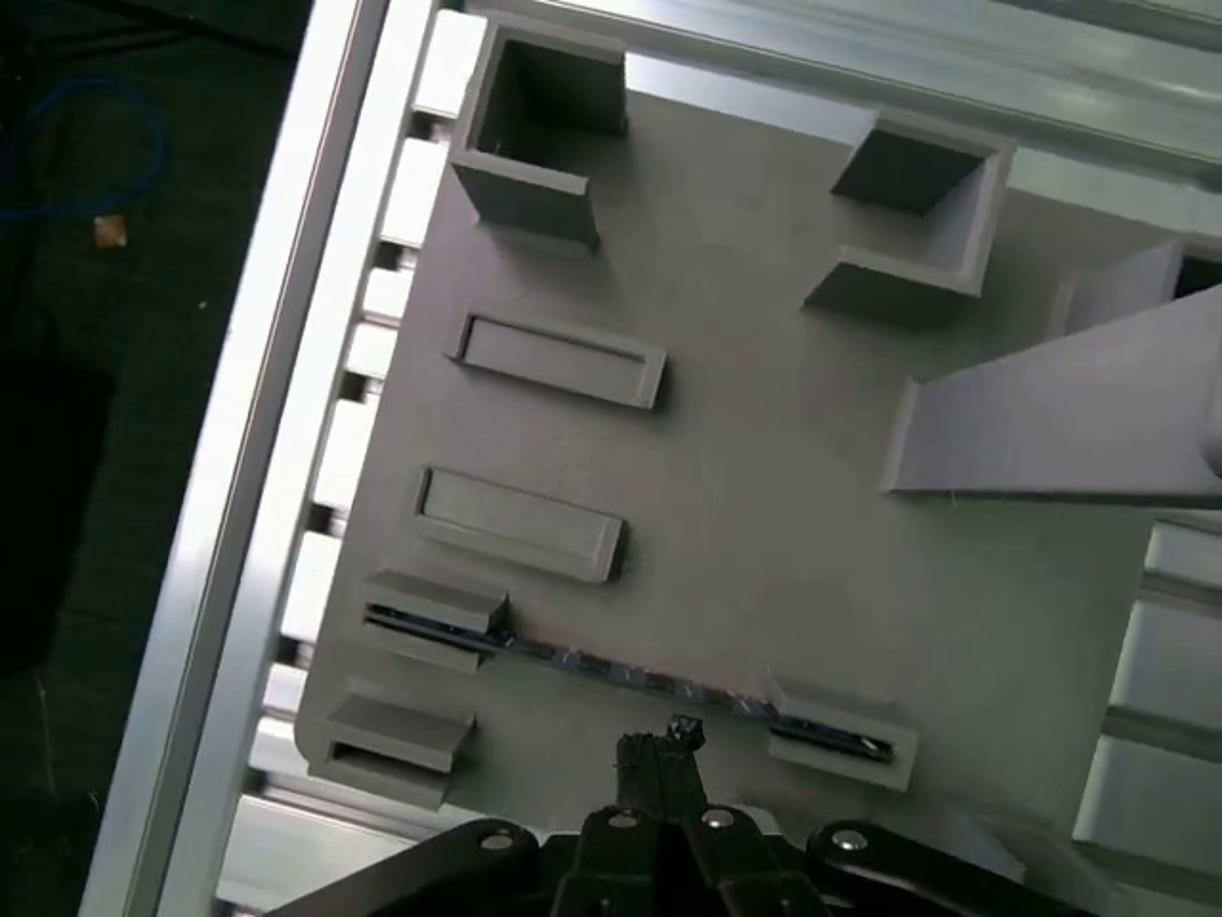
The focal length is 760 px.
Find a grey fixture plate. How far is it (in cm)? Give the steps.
Pixel: (770, 558)
Opposite edges: (378, 407), (1130, 595)
Apparent span = √((1130 − 378)² + (595 − 407)²) = 775 px
Real span ≈ 21.6 cm
Depth = focal length × real span / apparent span = 760 × 21.6 / 775 = 21.2 cm
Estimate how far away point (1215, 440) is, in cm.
8.3
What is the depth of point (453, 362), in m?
0.21
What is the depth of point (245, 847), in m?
0.22
